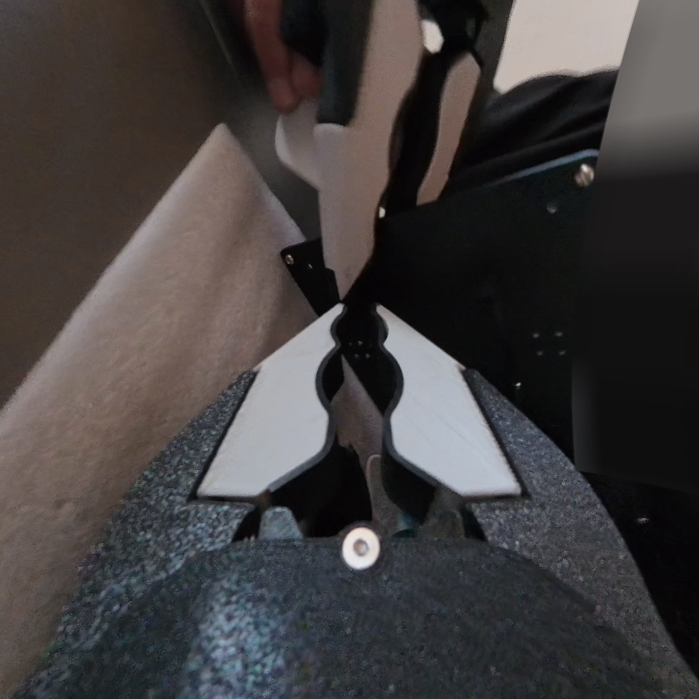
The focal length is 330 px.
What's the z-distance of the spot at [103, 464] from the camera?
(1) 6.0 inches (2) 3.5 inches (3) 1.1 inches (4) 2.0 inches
2
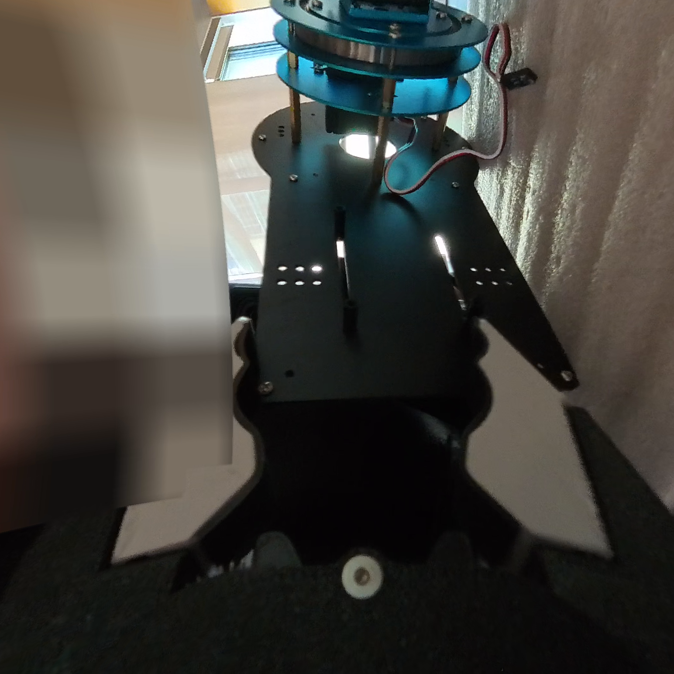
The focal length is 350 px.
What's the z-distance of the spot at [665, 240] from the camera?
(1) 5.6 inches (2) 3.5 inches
2
